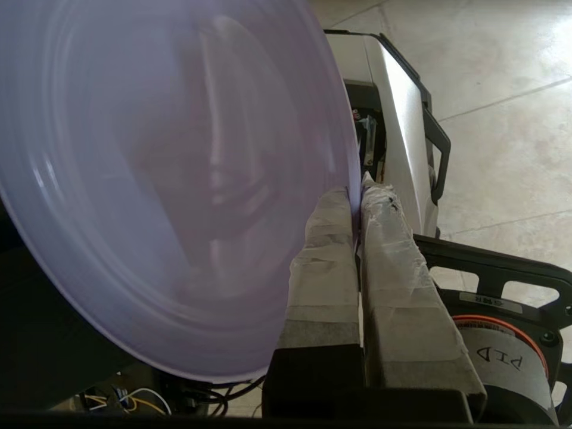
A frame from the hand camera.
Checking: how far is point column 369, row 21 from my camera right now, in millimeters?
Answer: 964 mm.
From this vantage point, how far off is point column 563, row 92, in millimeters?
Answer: 842 mm.
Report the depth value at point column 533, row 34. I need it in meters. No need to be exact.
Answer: 0.82 m.
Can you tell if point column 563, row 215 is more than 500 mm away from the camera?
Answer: Yep.
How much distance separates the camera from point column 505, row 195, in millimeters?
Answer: 993 mm.
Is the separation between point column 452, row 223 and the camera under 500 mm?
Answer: Nope.
